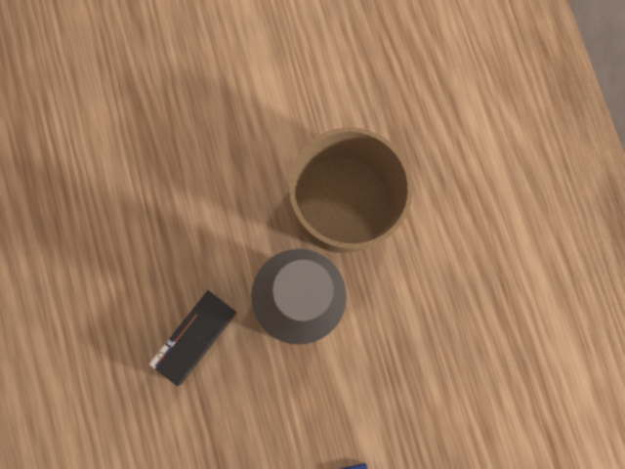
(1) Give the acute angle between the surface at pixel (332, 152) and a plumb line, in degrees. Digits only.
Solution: 6
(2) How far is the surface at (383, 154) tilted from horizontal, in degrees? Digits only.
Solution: 87
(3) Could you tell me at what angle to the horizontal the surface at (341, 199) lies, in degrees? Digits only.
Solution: 0
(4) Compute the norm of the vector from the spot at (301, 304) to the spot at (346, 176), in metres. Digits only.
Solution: 0.198
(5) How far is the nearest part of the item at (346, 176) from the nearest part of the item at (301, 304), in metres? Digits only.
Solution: 0.017
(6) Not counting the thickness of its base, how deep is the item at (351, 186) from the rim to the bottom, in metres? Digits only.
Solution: 0.053
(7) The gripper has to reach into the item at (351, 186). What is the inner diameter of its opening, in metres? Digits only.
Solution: 0.079
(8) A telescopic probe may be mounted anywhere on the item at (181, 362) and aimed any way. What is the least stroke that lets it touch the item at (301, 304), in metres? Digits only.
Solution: 0.014
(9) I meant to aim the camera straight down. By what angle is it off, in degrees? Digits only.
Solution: 10
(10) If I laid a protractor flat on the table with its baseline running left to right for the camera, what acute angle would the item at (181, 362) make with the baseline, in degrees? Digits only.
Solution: 53
